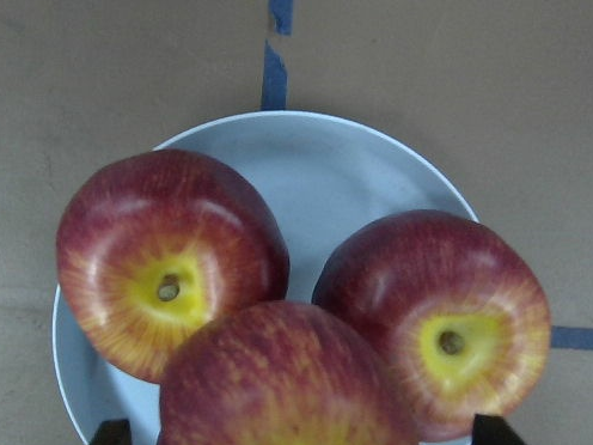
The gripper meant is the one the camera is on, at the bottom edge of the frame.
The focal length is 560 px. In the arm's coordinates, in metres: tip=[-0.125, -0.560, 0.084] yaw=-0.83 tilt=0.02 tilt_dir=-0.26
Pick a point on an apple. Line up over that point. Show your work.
Apple: pixel (289, 421)
Spot straight below the gripper: (282, 343)
Error right in the image: about -0.005 m
Error up in the image: about 0.022 m (measured parallel to the ground, though from here the point appears below the landing spot)
Image right, in the arm's axes = (cos(yaw), sin(yaw)) = (cos(-0.83), sin(-0.83)) = (0.675, -0.738)
Image up, in the arm's axes = (-sin(yaw), cos(yaw)) = (0.738, 0.675)
Move = error right * image right + error up * image up = -0.005 * (0.675, -0.738) + 0.022 * (0.738, 0.675) = (0.013, 0.019) m
New position = tip + move = (-0.125, -0.560) + (0.013, 0.019) = (-0.112, -0.541) m
Distance to move = sqrt(0.013^2 + 0.019^2) = 0.023 m
Already lined up (within 0.02 m)? 0.023 >= 0.02, so no
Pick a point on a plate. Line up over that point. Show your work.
Plate: pixel (350, 170)
Spot straight below the gripper: (282, 343)
Error right in the image: about 0.028 m
Error up in the image: about 0.076 m
Image right, in the arm's axes = (cos(yaw), sin(yaw)) = (cos(-0.83), sin(-0.83)) = (0.675, -0.738)
Image up, in the arm's axes = (-sin(yaw), cos(yaw)) = (0.738, 0.675)
Move = error right * image right + error up * image up = 0.028 * (0.675, -0.738) + 0.076 * (0.738, 0.675) = (0.075, 0.031) m
New position = tip + move = (-0.125, -0.560) + (0.075, 0.031) = (-0.050, -0.529) m
Distance to move = sqrt(0.075^2 + 0.031^2) = 0.081 m
Already lined up (within 0.02 m)? 0.081 >= 0.02, so no
